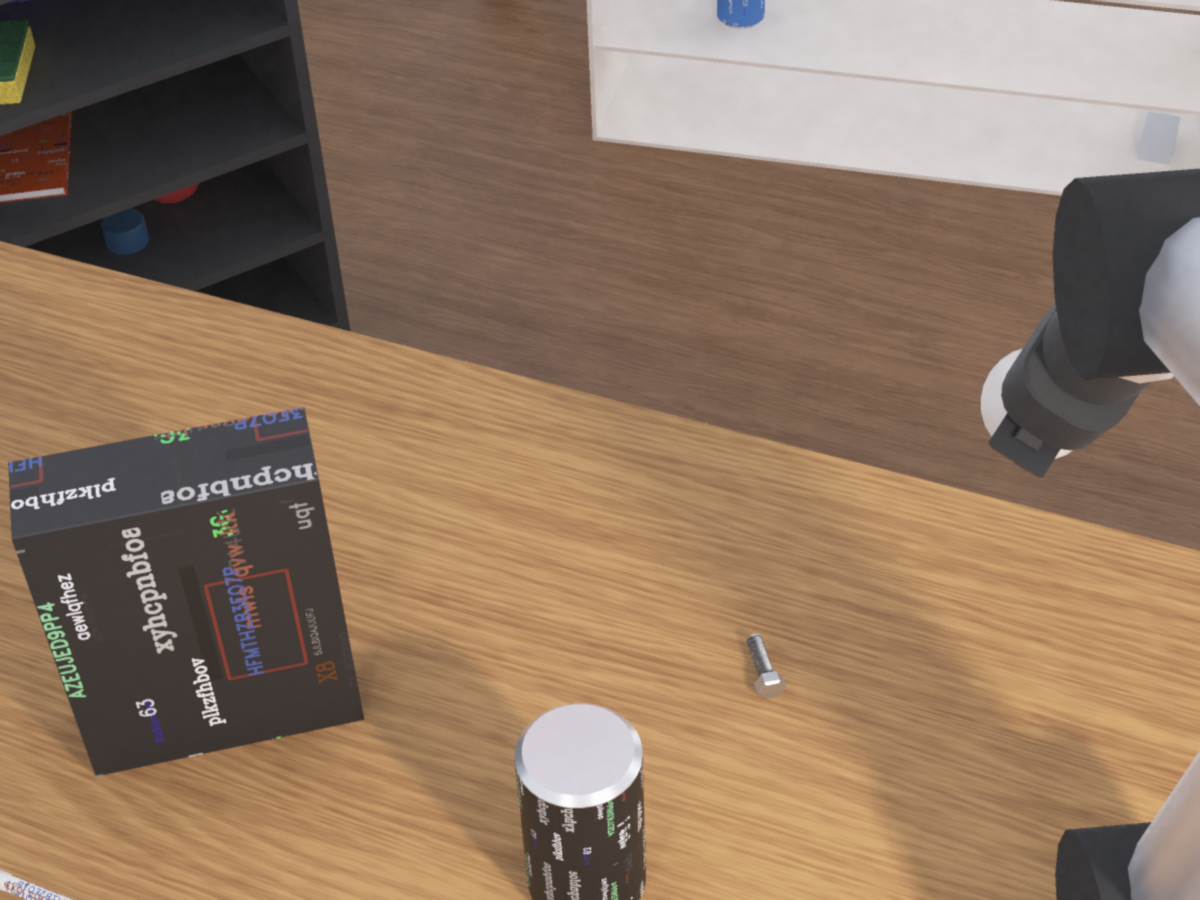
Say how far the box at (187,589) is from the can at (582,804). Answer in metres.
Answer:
0.251 m
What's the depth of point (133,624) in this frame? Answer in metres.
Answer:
1.095 m
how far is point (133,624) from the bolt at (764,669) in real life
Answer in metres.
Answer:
0.372 m
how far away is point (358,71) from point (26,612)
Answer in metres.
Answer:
1.853 m
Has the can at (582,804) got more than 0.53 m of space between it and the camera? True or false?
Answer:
True
